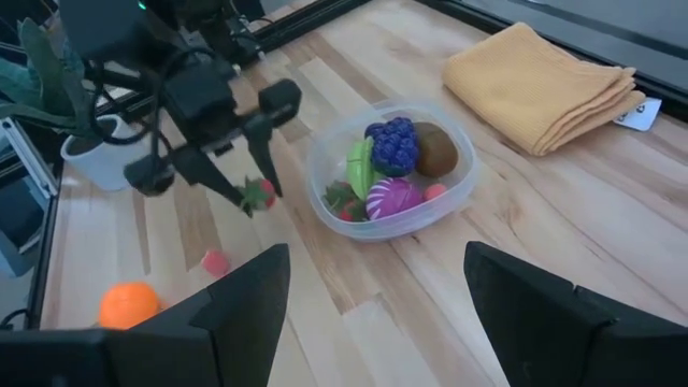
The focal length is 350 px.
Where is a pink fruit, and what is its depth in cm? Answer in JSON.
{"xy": [395, 195], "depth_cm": 32.9}
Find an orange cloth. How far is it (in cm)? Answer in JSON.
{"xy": [545, 96], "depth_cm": 39.2}
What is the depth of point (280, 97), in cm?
34.9
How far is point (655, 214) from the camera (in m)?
0.309
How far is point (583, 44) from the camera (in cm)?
180.3
